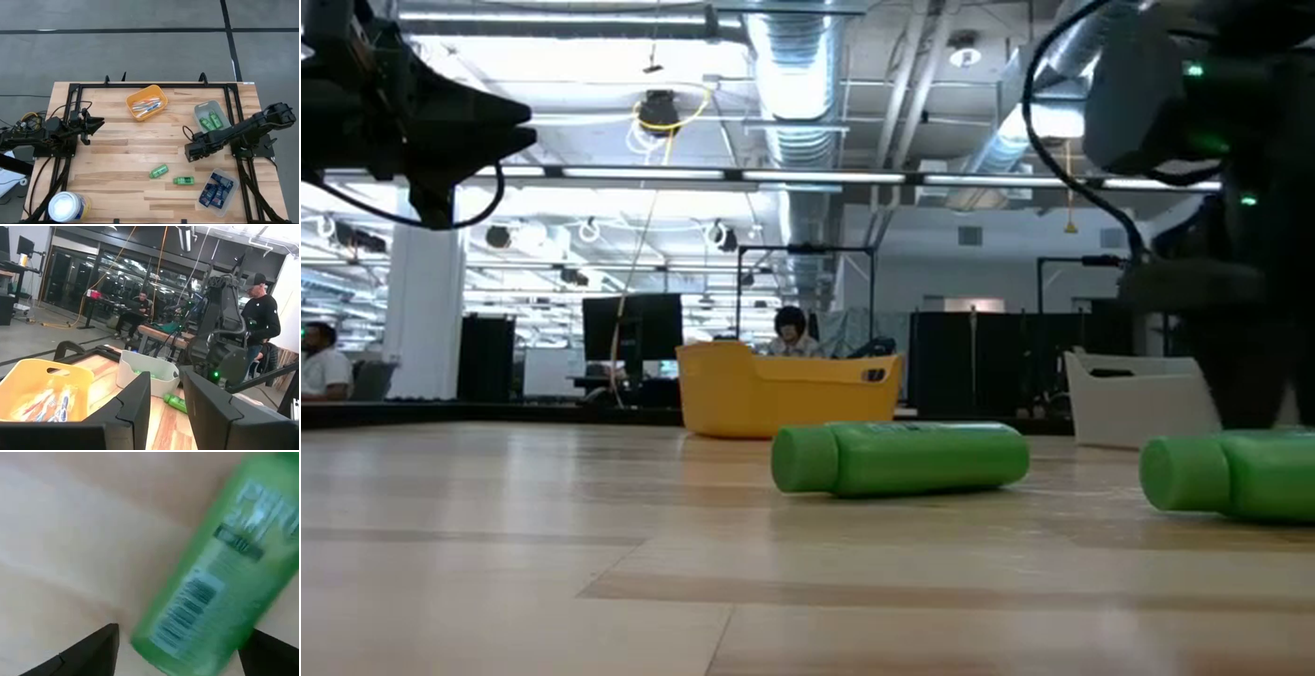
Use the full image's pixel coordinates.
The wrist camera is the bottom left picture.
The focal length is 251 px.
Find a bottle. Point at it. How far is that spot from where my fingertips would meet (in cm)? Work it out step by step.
Where the fingertips would meet: pixel (178, 635), depth ~ 10.9 cm
Bottle: pixel (239, 568), depth ~ 7.5 cm
Forward = object depth - fingertip depth = 7.5 - 10.9 = -3.4 cm
Right of the fingertips ~ 1.5 cm
Down from the fingertips ~ -2.6 cm
Distance = sqrt(forward**2 + right**2 + down**2) = sqrt((-3.4)**2 + 1.5**2 + (-2.6)**2) = 4.5 cm
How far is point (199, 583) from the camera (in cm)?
7.8
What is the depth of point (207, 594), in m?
0.078
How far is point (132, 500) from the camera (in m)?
0.095
